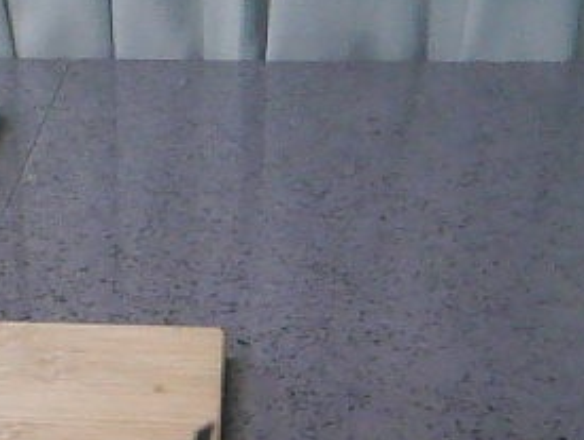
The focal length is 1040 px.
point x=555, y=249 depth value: 51.7 centimetres
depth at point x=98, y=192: 55.3 centimetres
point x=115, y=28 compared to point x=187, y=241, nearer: point x=187, y=241
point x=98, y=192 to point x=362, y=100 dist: 20.9 centimetres
